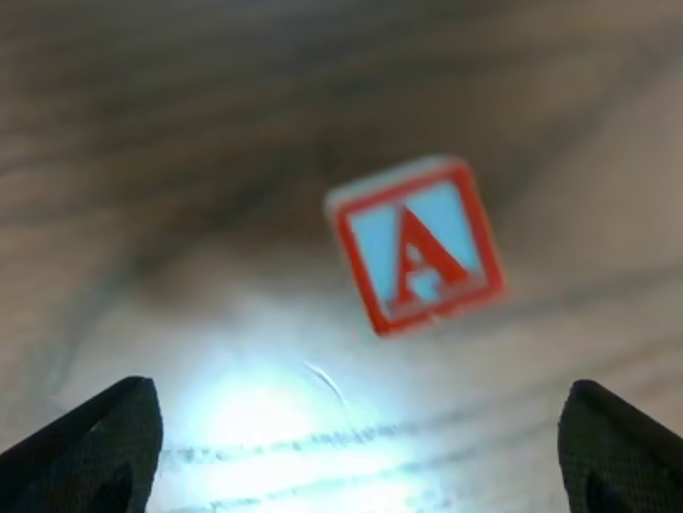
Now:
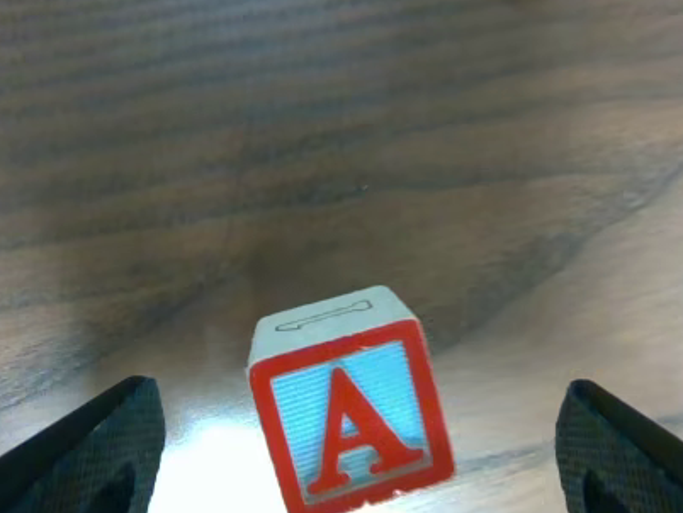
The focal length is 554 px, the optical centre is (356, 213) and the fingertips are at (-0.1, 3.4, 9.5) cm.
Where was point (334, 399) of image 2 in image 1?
[402, 232]
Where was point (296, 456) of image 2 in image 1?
[374, 278]
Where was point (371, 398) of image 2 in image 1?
[433, 230]
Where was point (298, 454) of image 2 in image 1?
[376, 277]
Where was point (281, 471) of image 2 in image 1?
[364, 290]
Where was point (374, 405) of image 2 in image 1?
[435, 236]
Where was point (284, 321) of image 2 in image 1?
[351, 185]
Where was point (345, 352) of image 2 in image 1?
[409, 194]
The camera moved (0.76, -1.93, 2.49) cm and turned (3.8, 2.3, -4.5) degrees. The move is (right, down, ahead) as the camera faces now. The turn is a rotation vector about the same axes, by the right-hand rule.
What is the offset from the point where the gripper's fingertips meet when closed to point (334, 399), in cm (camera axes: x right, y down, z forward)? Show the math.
Same point in image 1: (402, 232)
Lens distortion: small
Without the rotation = (402, 232) rotated by (-3.8, -2.3, 4.5) degrees = (377, 271)
Shift in y = 271 - 399 = -128 px
Pixels from centre = 271 - 213 = 58 px
Depth = (focal length · move down - pixels from centre · move ahead) / shift = (554 · (-1.93) - 58 · 2.49) / (-128) = (-1069.22 - 144.42) / (-128) = -1213.64 / (-128) = 9.5 cm
Right of the camera = (x - centre x) · depth / focal length = (334 - 356) · 9.5 / 554 = -0.4 cm
Down from the camera = (y - centre y) · depth / focal length = (399 - 213) · 9.5 / 554 = 3.2 cm
Offset = (right, down, depth) - fingertips = (-0.4, 3.2, 9.5) - (-0.1, 3.4, 9.5) = (-0.3, -0.2, 0.0) cm
If I closed now, would that point be between the fingertips? yes
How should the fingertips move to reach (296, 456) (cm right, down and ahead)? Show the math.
Same point in image 1: (374, 278)
Lens distortion: small
Without the rotation = (374, 278) rotated by (-3.8, -2.3, 4.5) degrees = (345, 316)
Shift in y = 316 - 456 = -140 px
Pixels from centre = 316 - 213 = 103 px
Depth = (focal length · move down - pixels from centre · move ahead) / shift = (554 · (-1.93) - 103 · 2.49) / (-140) = (-1069.22 - 256.47) / (-140) = -1325.69 / (-140) = 9.5 cm
Right of the camera = (x - centre x) · depth / focal length = (296 - 356) · 9.5 / 554 = -1.0 cm
Down from the camera = (y - centre y) · depth / focal length = (456 - 213) · 9.5 / 554 = 4.2 cm
Offset = (right, down, depth) - fingertips = (-1.0, 4.2, 9.5) - (-0.1, 3.4, 9.5) = (-0.9, 0.8, 0.0) cm
If I closed now, would that point be between the fingertips? yes
